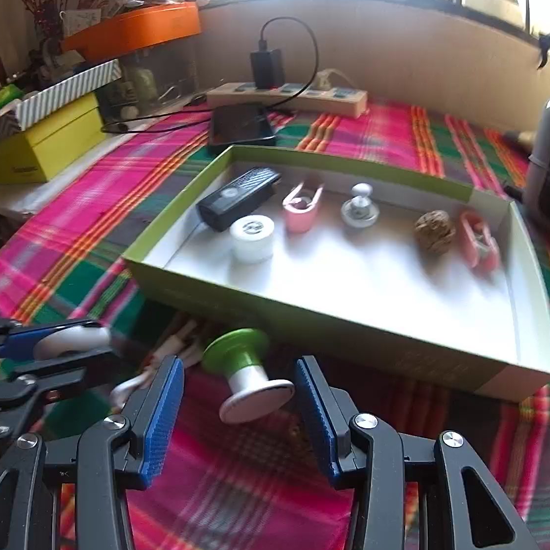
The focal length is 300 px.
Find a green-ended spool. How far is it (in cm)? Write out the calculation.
Location: (246, 376)
Endpoints: (231, 331), (262, 417)
Apparent span = sqrt((262 - 231)^2 + (417 - 331)^2) = 91 px
Actual span: about 4.0 cm
Depth = focal length * actual span / apparent span = 300 * 4.0 / 91 = 13.2 cm
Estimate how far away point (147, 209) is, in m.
0.26
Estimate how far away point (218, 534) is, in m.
0.10
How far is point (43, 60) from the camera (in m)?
0.54
